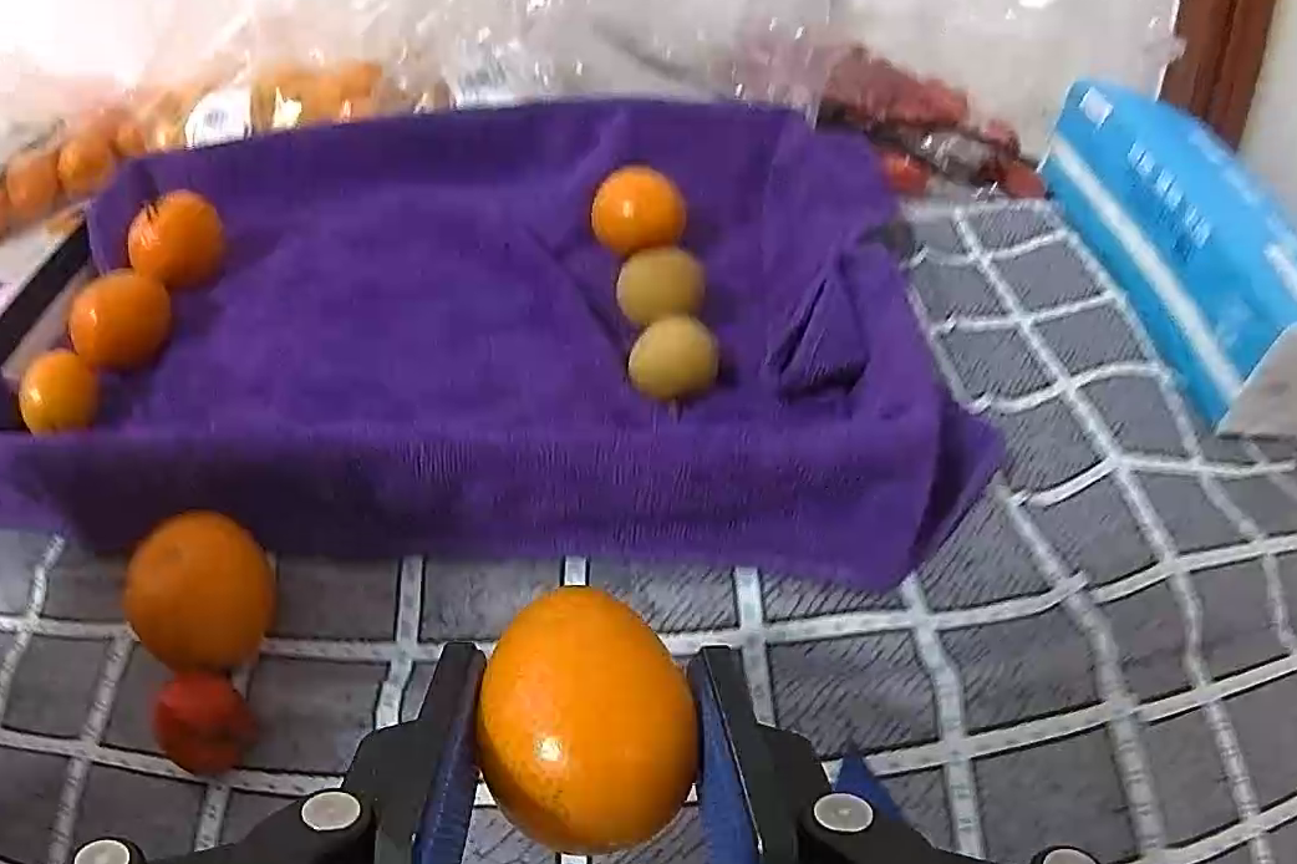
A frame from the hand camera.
**Question:** Estimate, in the real 3D scene, the distance from the blue tissue pack seen at (1232, 301) to the purple cloth seen at (396, 370).
**Answer:** 28.3 cm

**Question:** distance from camera to the small yellow fruit seen at (659, 285)?
**Answer:** 23.4 cm

**Question:** Out of the purple cloth seen at (396, 370) and the orange seen at (583, 712), which is closer in?
**Answer:** the orange

**Question:** What would you say the width of the orange seen at (583, 712) is?
**Answer:** 3.0 cm

**Question:** How far from the camera would you say the blue tissue pack is?
**Answer:** 18.2 cm

